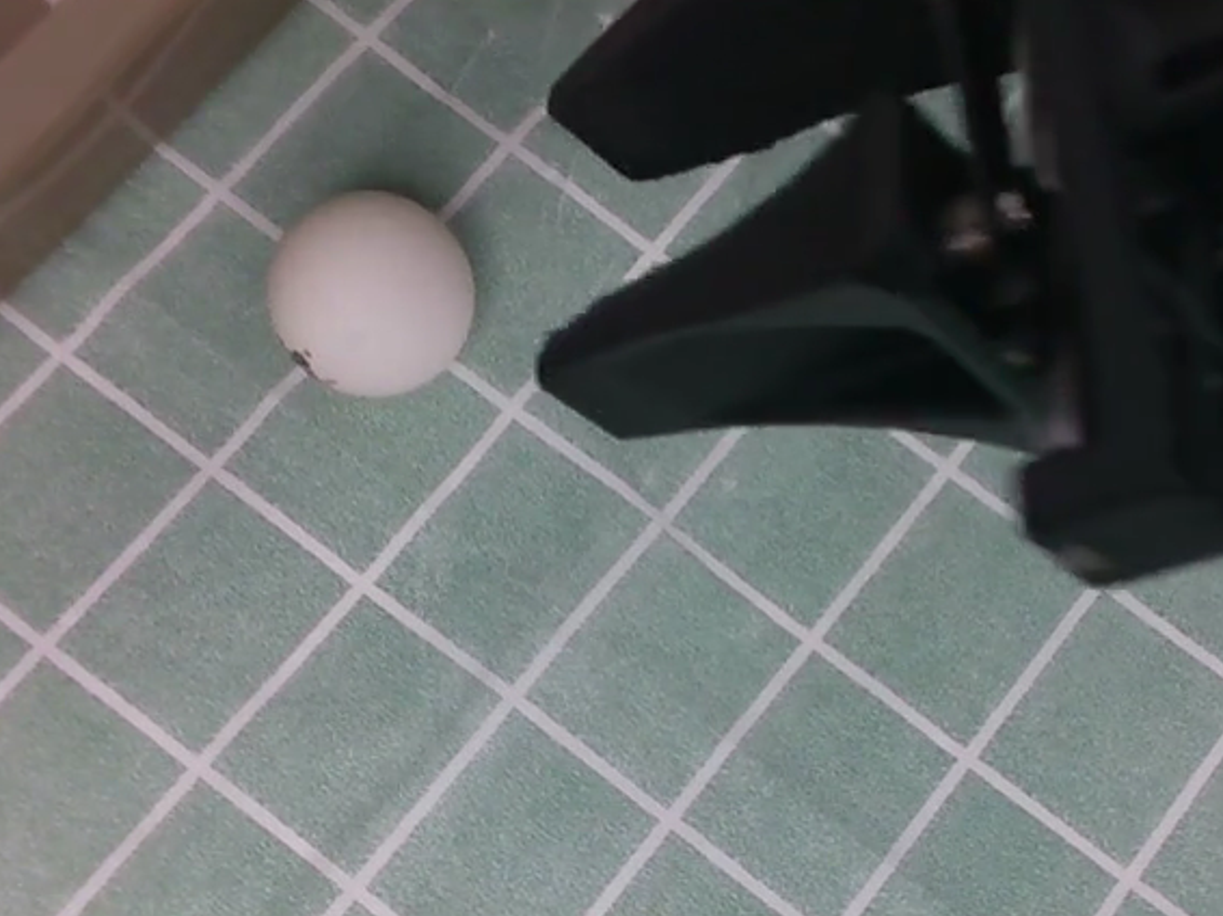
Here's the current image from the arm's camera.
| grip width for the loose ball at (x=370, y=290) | 39 millimetres |
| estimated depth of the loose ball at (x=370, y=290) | 368 millimetres |
